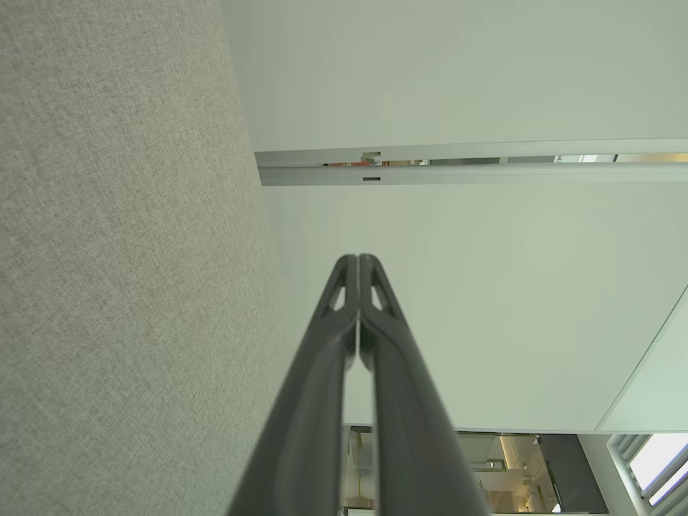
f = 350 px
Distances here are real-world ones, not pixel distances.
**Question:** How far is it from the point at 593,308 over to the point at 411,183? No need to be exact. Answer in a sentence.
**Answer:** Between the point at 593,308 and the point at 411,183, the distance is 22 inches.

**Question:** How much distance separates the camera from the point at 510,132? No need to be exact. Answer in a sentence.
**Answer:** Looking through the camera, the point at 510,132 is about 25 inches away.

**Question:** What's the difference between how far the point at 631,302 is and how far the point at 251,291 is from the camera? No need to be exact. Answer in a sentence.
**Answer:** Relative to the camera, the point at 631,302 is deeper than the point at 251,291 by 18 inches.

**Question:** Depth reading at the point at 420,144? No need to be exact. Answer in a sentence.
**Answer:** The point at 420,144 is at a depth of 25 inches.

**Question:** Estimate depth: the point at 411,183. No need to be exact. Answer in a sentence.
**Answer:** The point at 411,183 sits 28 inches from the camera.

